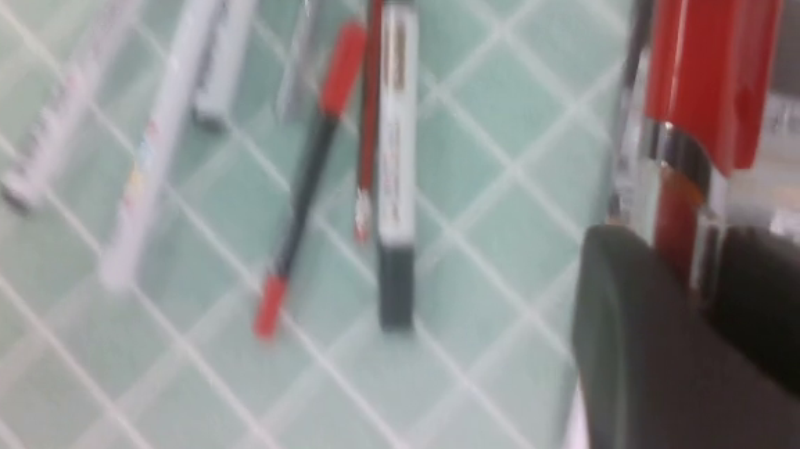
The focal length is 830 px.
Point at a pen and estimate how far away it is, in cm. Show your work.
Position in the image: (345, 65)
Edges: (261, 338), (358, 24)
Size in the image = sqrt((358 - 261)^2 + (338 - 24)^2) = 329 px
Physical size: about 14.9 cm
Depth = focal length * physical size / size in the image = 830 * 14.9 / 329 = 37.6 cm
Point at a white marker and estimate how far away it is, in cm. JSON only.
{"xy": [40, 160], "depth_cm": 36.8}
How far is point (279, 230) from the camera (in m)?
0.38
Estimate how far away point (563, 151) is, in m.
0.39
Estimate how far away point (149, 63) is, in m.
0.39
